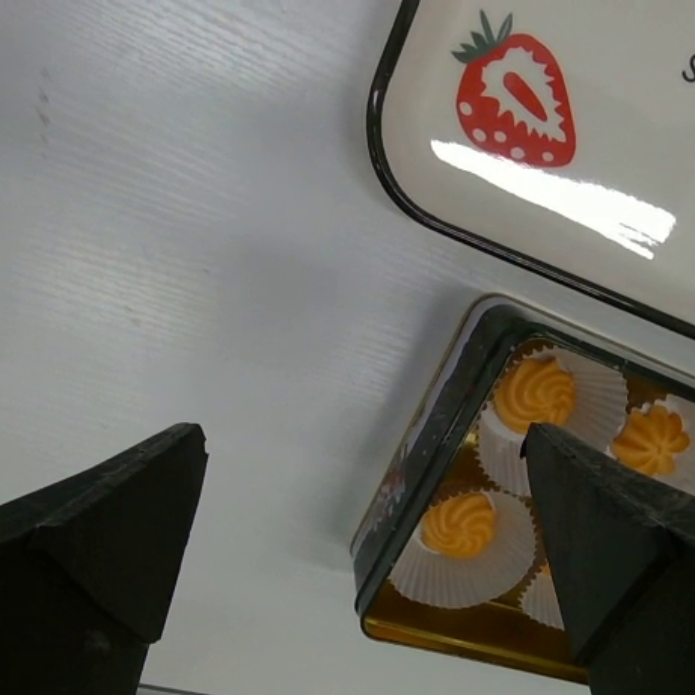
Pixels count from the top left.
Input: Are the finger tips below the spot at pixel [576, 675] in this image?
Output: no
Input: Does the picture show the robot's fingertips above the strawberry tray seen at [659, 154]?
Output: no
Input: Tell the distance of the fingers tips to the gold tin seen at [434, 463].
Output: 4.4 in
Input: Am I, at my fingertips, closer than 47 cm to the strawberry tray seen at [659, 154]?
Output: yes
